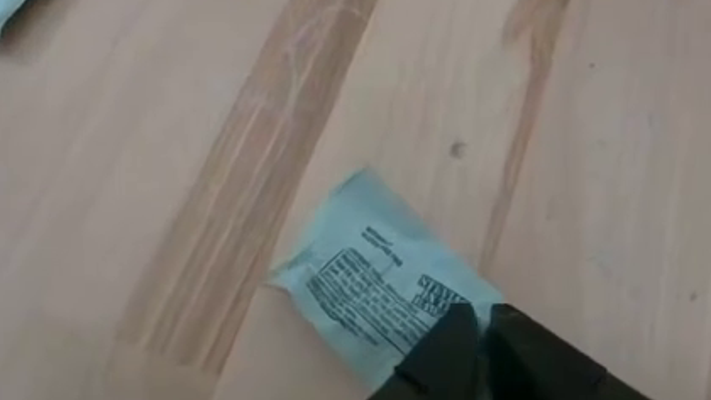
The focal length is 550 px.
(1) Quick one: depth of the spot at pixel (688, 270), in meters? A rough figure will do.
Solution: roughly 0.10 meters
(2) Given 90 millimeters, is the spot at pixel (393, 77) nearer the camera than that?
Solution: no
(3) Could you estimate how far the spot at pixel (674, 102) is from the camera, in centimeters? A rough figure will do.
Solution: roughly 11 centimeters
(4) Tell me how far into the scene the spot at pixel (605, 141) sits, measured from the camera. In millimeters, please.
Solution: roughly 110 millimeters
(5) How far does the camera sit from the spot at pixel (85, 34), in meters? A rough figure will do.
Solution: roughly 0.15 meters
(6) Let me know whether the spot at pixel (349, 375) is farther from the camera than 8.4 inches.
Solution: no
